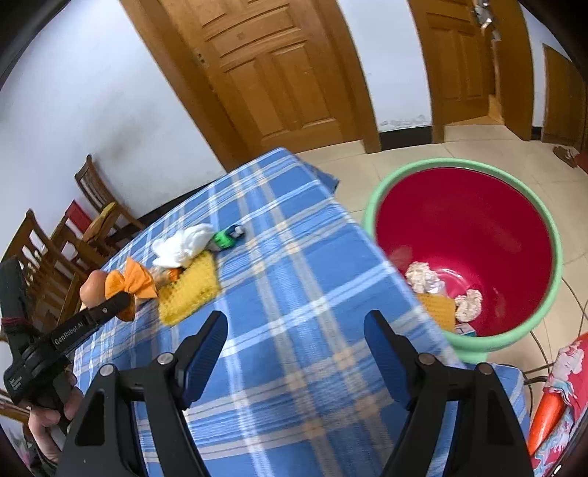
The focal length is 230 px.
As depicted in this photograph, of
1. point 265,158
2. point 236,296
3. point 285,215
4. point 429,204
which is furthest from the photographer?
point 265,158

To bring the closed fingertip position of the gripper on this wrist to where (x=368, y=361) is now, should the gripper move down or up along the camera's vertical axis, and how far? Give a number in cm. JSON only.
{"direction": "down", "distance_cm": 3.5}

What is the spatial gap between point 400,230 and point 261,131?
1.372 m

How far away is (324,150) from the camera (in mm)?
1377

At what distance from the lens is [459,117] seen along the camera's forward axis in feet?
3.614

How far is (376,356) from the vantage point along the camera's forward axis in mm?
90

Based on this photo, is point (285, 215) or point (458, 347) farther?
point (285, 215)

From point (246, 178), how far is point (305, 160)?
115.2cm

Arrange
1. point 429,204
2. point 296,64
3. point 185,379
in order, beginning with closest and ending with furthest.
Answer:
point 185,379, point 429,204, point 296,64

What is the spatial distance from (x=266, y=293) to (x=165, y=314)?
0.384 ft

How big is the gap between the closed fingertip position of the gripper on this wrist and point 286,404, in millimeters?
68

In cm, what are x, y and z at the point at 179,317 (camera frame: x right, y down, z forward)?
(-12.1, 6.5, 20.9)

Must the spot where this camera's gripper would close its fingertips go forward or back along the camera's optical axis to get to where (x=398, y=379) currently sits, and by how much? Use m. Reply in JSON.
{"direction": "back", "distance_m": 0.062}

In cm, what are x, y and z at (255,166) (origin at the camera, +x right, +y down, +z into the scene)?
(-6.6, -15.1, 36.2)

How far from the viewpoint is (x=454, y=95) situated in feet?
3.202

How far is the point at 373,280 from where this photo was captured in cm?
16.7

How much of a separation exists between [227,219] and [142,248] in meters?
0.201

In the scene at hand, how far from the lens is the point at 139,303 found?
0.846 ft

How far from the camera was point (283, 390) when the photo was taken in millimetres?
139

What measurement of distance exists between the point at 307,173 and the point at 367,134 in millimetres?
1078

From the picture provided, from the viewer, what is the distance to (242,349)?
6.69 inches

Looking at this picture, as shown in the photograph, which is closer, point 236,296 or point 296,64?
point 236,296

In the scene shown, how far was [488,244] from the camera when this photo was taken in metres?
0.266

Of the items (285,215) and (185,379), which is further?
(285,215)

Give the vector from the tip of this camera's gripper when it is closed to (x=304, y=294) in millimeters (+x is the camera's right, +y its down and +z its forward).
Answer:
(7, -4, 53)

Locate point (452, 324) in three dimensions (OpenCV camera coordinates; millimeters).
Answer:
(253, 112, 286)

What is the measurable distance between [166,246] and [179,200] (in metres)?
1.570
